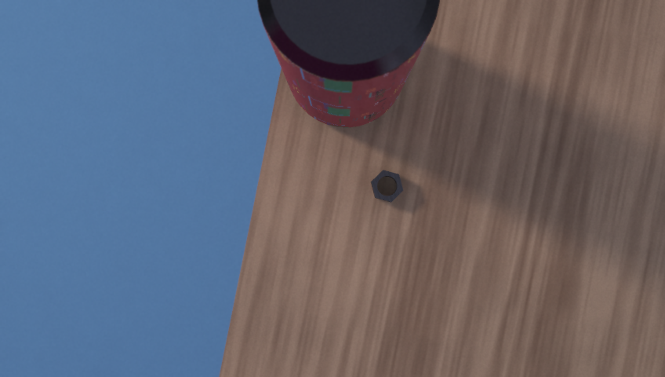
Planning a pinch grasp on the nut: how wide is it?

approx. 1.5 cm

Could you figure out which of the nut and the can is farther away?

the nut

